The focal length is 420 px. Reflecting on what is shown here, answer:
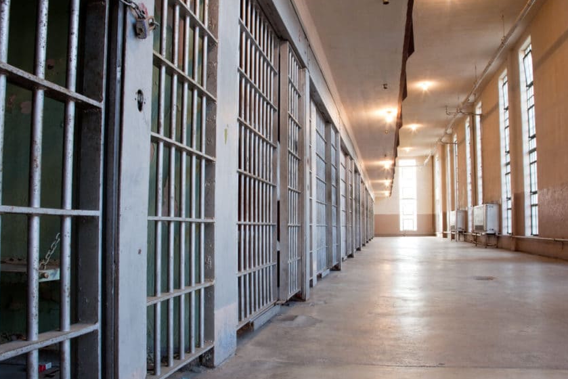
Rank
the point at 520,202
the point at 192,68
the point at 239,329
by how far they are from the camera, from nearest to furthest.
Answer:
the point at 192,68
the point at 239,329
the point at 520,202

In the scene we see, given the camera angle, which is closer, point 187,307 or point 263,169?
point 187,307

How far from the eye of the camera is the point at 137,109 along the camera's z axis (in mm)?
2038

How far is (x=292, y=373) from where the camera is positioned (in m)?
2.87

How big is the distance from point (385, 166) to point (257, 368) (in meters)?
22.8

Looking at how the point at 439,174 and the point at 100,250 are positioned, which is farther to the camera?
the point at 439,174

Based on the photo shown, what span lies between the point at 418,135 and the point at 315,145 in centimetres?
2396

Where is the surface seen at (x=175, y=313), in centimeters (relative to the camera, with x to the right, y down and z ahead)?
(-80, 92, 315)

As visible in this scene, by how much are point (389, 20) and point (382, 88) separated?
365cm

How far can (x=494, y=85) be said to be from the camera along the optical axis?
18.7 m

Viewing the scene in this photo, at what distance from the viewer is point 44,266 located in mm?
2599

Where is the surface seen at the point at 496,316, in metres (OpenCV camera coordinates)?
(2.38, 1.42, 4.57)

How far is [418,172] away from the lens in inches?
1572

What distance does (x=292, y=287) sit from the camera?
18.2 ft

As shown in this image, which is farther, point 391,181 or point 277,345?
point 391,181

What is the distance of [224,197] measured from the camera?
322cm

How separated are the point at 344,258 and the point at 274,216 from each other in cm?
881

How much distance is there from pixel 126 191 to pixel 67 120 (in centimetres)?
38

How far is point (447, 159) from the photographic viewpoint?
31.4 m

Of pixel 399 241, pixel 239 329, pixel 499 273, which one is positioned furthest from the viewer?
pixel 399 241

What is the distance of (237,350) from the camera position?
346cm

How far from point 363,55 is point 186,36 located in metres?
5.77

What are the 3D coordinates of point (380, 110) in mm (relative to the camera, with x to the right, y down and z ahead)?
(2797, -2268, 12141)
